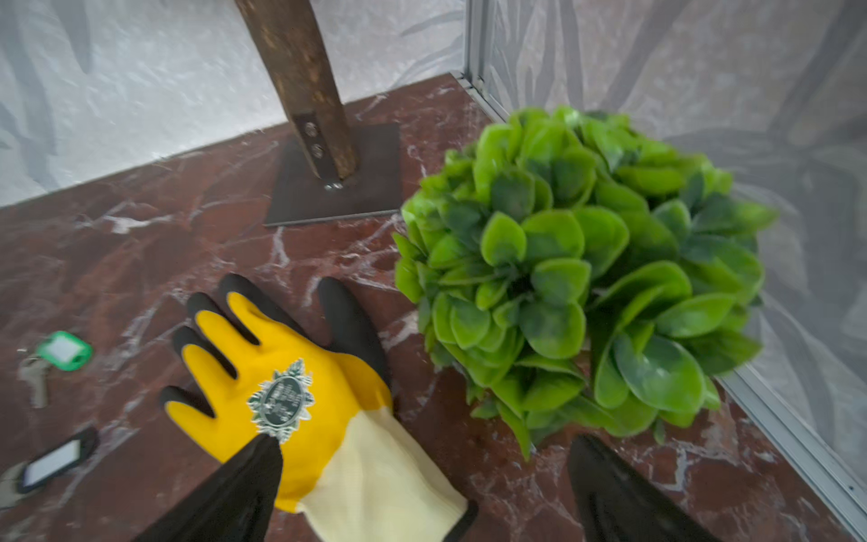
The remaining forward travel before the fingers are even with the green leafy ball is 0.8 in.
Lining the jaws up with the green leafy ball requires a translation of 2.0 in to the right and 1.7 in up.
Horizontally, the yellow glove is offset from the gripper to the left.
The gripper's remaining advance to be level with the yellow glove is 2.8 in.
